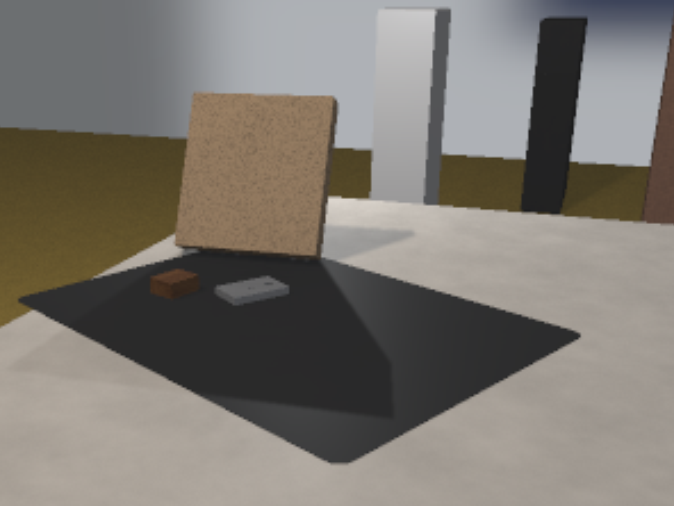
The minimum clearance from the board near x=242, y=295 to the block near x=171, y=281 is 22 mm.
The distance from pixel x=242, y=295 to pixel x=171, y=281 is 74 mm.
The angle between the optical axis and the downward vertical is 73 degrees.
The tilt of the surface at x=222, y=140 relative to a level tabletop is 65 degrees.
